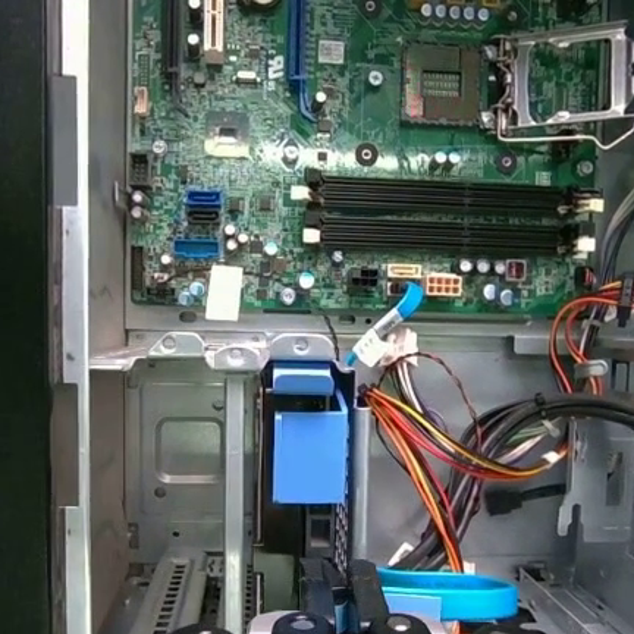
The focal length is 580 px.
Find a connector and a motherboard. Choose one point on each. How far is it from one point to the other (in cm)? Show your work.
Connector: pixel (441, 285), depth ≈ 30.0 cm
Motherboard: pixel (316, 153), depth ≈ 30.1 cm
Offset across the image ≈ 9.4 cm
Depth offset = 30.1 − 30.0 = 0.1 cm
Distance = √(offset across the image² + depth offset²) = √(9.4² + 0.1²) = 9.4 cm
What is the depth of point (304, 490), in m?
0.165
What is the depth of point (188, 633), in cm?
10.3
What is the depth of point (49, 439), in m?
0.144
